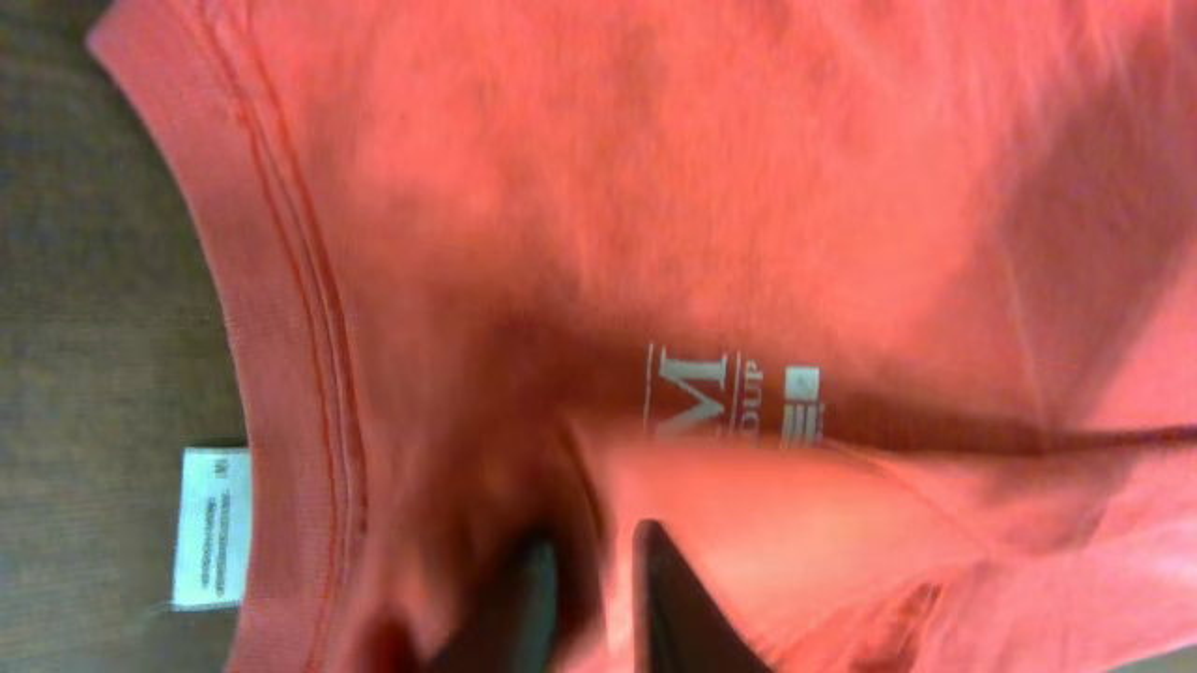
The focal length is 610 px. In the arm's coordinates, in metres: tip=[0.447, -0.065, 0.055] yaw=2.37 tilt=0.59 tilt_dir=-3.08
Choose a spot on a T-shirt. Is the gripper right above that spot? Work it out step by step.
T-shirt: at (771, 236)
Where the gripper would land: (504, 473)
Gap right in the image ≈ 0.075 m
Gap up in the image ≈ 0.060 m
Image right, in the arm's axes = (cos(yaw), sin(yaw)) = (cos(2.37), sin(2.37)) = (-0.717, 0.697)
Image up, in the arm's axes = (-sin(yaw), cos(yaw)) = (-0.697, -0.717)
Move = gap right × image right + gap up × image up = 0.075 × (-0.717, 0.697) + 0.060 × (-0.697, -0.717) = (-0.096, 0.009) m
New position = tip + move = (0.447, -0.065) + (-0.096, 0.009) = (0.351, -0.056) m
Length of the move = √((-0.096)² + 0.009²) = 0.096 m
Lined up (within 0.02 m)? 0.096 ≥ 0.02, so no
